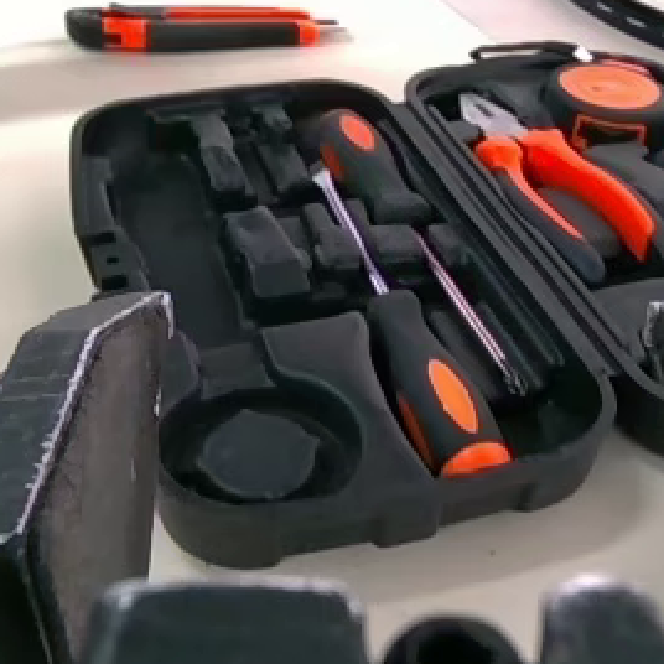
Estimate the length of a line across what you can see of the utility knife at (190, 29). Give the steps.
Real size ≈ 14.1 cm
Edge pixels: (67, 28), (325, 32)
Size in pixels = sqrt((325 - 67)^2 + (32 - 28)^2) = 258 px
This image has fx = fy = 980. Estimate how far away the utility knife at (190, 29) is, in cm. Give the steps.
Distance = focal length * real size / size in pixels = 980 * 14.1 / 258 = 53.6 cm
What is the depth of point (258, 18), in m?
0.552
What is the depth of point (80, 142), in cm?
38.8
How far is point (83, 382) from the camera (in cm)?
7.5
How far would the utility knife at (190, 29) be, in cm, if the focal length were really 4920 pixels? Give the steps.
Distance = focal length * real size / size in pixels = 4920 * 14.1 / 258 = 268.9 cm
